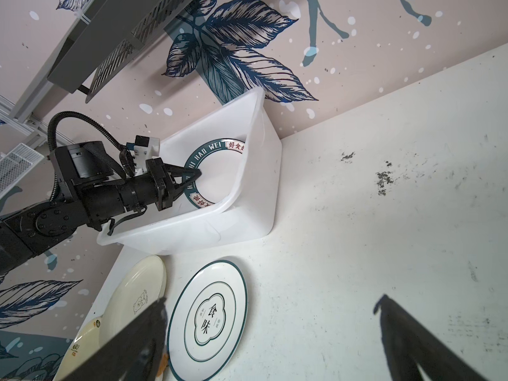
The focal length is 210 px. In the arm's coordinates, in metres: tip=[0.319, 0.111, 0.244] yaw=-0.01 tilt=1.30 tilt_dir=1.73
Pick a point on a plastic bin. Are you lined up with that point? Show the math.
Plastic bin: at (184, 220)
Where the gripper would land, going straight down: (379, 369)
Offset right in the image ≈ -0.208 m
Offset up in the image ≈ 0.173 m
Image right, in the arm's axes = (cos(yaw), sin(yaw)) = (cos(-0.01), sin(-0.01)) = (1.000, -0.010)
Image up, in the arm's axes = (-sin(yaw), cos(yaw)) = (0.010, 1.000)
Move = offset right × image right + offset up × image up = -0.208 × (1.000, -0.010) + 0.173 × (0.010, 1.000) = (-0.206, 0.175) m
Target = tip + move = (0.319, 0.111) + (-0.206, 0.175) = (0.113, 0.286) m
Distance to move = √((-0.206)² + 0.175²) = 0.270 m
Lined up (within 0.02 m)? 0.270 ≥ 0.02, so no
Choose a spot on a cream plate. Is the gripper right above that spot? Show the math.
Cream plate: at (210, 311)
Where the gripper would land, going straight down: (379, 369)
Offset right in the image ≈ -0.269 m
Offset up in the image ≈ 0.094 m
Image right, in the arm's axes = (cos(yaw), sin(yaw)) = (cos(-0.01), sin(-0.01)) = (1.000, -0.010)
Image up, in the arm's axes = (-sin(yaw), cos(yaw)) = (0.010, 1.000)
Move = offset right × image right + offset up × image up = -0.269 × (1.000, -0.010) + 0.094 × (0.010, 1.000) = (-0.268, 0.097) m
Target = tip + move = (0.319, 0.111) + (-0.268, 0.097) = (0.051, 0.208) m
Distance to move = √((-0.268)² + 0.097²) = 0.285 m
Lined up (within 0.02 m)? 0.285 ≥ 0.02, so no
